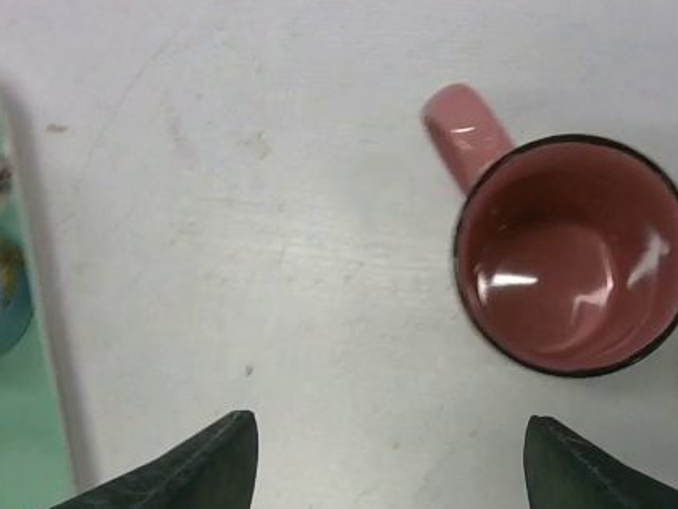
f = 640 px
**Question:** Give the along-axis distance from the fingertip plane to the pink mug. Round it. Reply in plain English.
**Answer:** It's 17 centimetres.

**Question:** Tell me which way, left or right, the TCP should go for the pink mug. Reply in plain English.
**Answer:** Going by the photo, right.

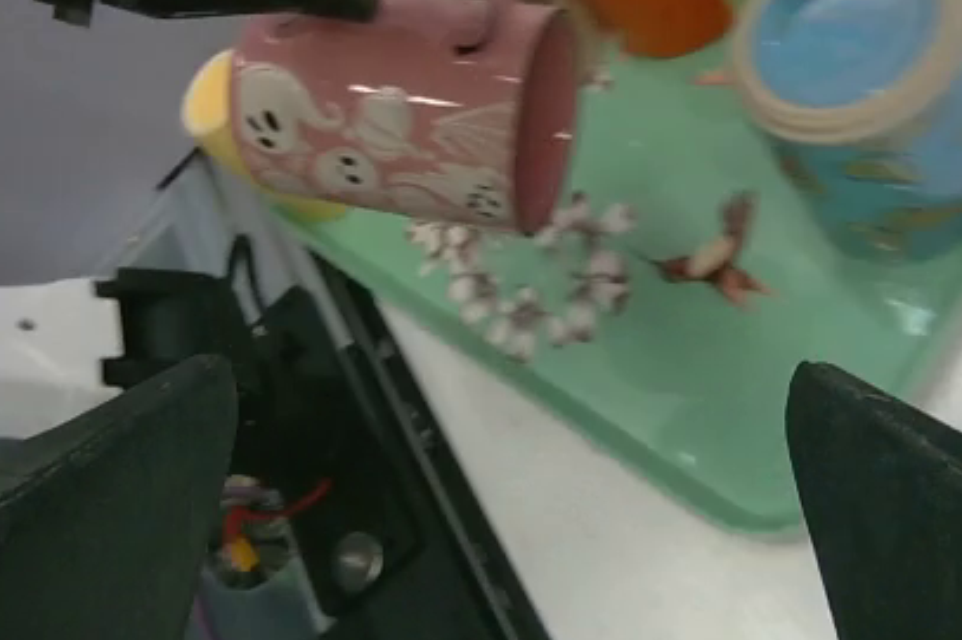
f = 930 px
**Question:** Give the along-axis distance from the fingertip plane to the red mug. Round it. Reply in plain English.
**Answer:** It's 16 centimetres.

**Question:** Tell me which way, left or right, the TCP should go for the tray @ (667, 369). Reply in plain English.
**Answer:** Going by the photo, right.

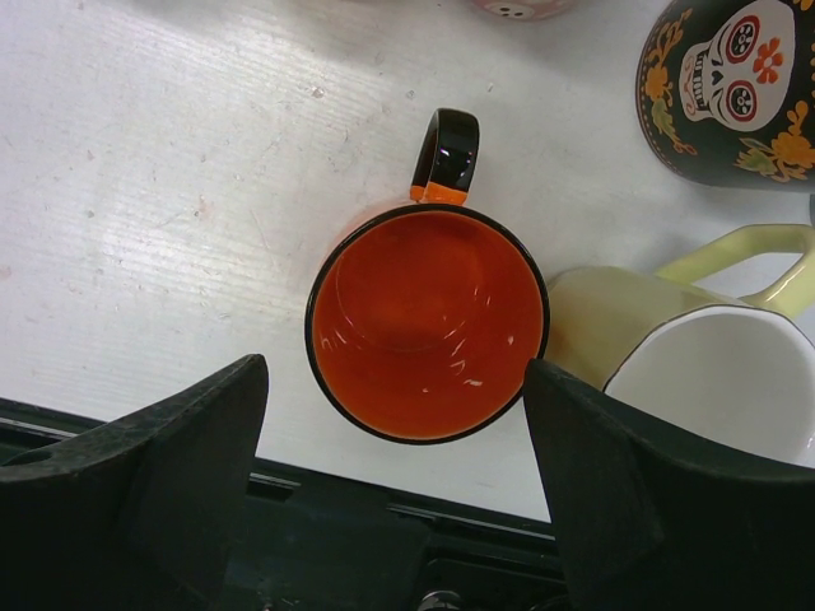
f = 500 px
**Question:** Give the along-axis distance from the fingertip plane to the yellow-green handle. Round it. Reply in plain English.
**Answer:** It's 3 centimetres.

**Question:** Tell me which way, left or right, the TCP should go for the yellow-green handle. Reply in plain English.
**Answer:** Going by the photo, right.

